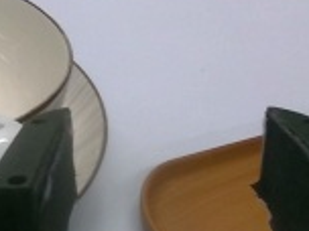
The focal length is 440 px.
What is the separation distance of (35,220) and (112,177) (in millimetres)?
159

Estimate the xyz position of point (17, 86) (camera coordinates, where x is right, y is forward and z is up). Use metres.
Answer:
(-0.063, 0.198, 0.013)

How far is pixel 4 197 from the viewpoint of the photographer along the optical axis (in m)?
0.069

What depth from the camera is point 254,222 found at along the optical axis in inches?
8.93

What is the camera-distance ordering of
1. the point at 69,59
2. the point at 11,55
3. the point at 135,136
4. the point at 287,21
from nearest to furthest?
the point at 69,59 < the point at 11,55 < the point at 135,136 < the point at 287,21

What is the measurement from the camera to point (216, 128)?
285 millimetres

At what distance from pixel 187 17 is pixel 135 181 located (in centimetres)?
22.1

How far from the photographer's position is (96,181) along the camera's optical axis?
8.79 inches

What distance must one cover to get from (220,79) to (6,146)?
258 mm

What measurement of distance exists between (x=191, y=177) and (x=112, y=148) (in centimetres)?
4.6

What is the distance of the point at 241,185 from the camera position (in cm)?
24.5

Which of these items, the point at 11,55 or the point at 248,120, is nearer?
the point at 11,55

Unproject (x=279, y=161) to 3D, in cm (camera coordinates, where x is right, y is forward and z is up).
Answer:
(2.6, 9.6, -1.0)

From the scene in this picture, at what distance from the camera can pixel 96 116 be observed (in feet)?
0.717

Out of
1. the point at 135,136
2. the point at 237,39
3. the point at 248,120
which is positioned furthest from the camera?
the point at 237,39

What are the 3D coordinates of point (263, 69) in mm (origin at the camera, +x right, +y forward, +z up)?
(87, 364, 37)

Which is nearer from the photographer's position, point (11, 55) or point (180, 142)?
point (11, 55)

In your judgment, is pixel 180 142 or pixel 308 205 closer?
pixel 308 205

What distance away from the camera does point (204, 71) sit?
338 mm

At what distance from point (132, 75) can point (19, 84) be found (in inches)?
4.72

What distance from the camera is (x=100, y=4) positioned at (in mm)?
379

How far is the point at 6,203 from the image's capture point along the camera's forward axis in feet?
0.228

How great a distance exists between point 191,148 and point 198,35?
0.151 meters
